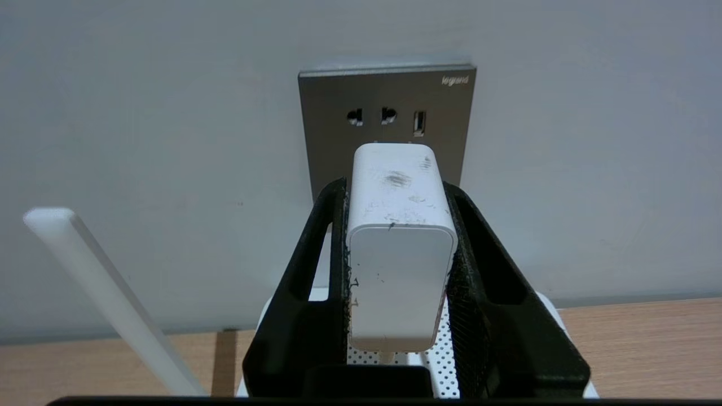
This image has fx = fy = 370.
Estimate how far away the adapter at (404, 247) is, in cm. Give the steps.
Physical size: about 2.9 cm
Opposite edges: (348, 247), (457, 247)
Size in the image = 457 - 348 = 109 px
Depth = focal length * physical size / size in the image = 370 * 2.9 / 109 = 9.8 cm
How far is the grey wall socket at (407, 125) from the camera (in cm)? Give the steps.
Physical size: about 8.3 cm
Opposite edges: (304, 137), (468, 119)
Size in the image = sqrt((468 - 304)^2 + (137 - 119)^2) = 165 px
Depth = focal length * physical size / size in the image = 370 * 8.3 / 165 = 18.6 cm
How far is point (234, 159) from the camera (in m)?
0.20
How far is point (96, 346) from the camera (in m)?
0.28
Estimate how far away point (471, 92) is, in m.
0.18
